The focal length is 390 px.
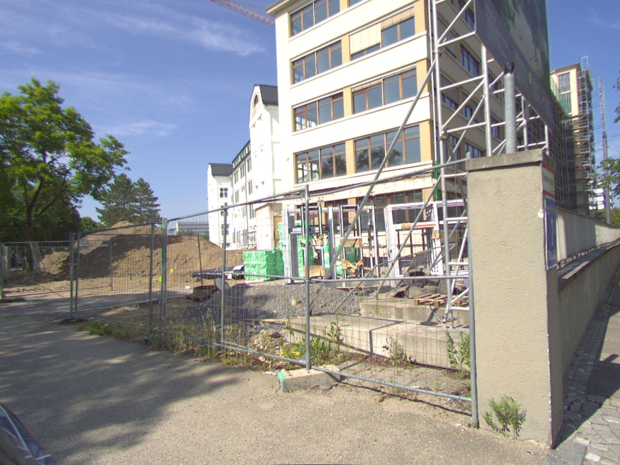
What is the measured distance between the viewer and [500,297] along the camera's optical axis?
6.54m

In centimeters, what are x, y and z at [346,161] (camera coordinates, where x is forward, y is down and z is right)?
(3426, -614, 327)

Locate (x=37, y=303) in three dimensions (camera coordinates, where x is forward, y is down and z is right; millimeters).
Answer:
(13524, 2376, -9364)

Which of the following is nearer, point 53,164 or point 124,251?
point 124,251

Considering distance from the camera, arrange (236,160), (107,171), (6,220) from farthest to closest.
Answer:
(236,160), (6,220), (107,171)

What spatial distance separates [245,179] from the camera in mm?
70165

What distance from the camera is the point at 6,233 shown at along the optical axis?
59.2 metres

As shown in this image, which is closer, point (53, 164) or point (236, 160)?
point (53, 164)

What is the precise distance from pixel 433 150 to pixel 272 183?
908 inches

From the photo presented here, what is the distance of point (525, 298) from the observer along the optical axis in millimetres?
6513

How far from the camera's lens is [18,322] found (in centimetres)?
931

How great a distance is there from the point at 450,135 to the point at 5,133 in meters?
26.0

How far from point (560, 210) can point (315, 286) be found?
22.7 ft

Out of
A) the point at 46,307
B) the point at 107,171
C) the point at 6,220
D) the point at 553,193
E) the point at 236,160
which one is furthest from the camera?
the point at 236,160

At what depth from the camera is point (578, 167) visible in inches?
2445

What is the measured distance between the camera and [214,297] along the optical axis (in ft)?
33.6

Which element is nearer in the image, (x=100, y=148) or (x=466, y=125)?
(x=466, y=125)

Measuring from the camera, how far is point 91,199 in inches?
879

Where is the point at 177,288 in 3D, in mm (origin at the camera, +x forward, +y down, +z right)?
(15922, 2247, -5398)

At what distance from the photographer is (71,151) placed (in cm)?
2193

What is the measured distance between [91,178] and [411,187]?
62.8 ft

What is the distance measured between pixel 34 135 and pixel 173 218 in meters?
21.0

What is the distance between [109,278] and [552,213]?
23113mm
